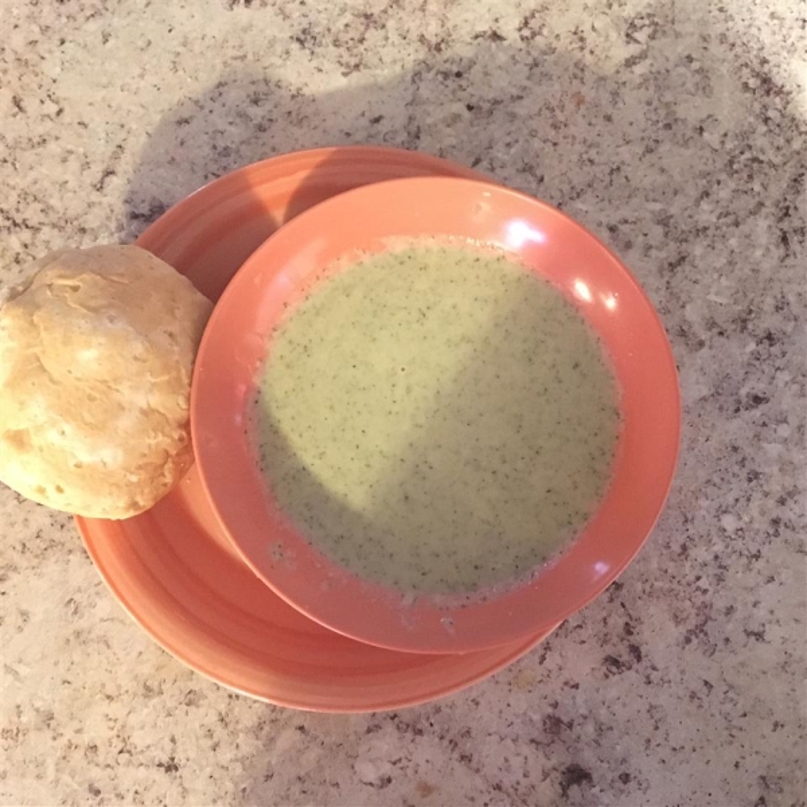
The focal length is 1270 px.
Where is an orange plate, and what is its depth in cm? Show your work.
Position in the image: (184, 526)
Edge pixels: (249, 167), (269, 700)
Apparent size = √((269 − 249)² + (700 − 167)²) = 533 px
Actual size ≈ 21.0 cm
Distance = focal length × actual size ÷ apparent size = 1270 × 21.0 ÷ 533 = 50.0 cm
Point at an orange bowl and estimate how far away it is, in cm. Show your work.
Position in the image: (373, 234)
Edge pixels: (191, 400), (675, 420)
Apparent size = √((675 − 191)² + (420 − 400)²) = 484 px
Actual size ≈ 18.8 cm
Distance = focal length × actual size ÷ apparent size = 1270 × 18.8 ÷ 484 = 49.3 cm
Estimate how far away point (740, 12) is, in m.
0.572
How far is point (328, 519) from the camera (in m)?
0.500
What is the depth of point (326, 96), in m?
0.561
